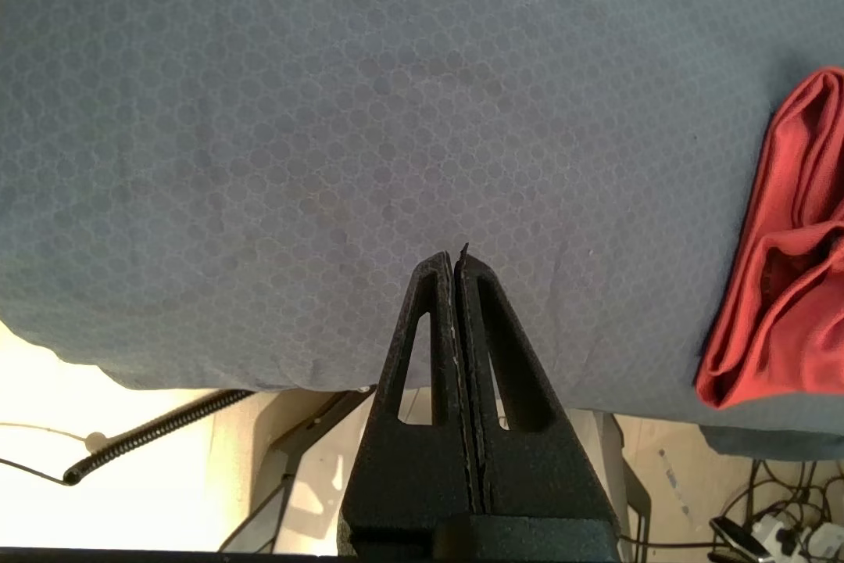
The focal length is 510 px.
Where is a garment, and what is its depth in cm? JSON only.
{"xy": [821, 289], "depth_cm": 25.7}
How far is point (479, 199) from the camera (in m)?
0.215
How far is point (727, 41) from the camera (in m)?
0.244
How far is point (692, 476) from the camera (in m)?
1.054
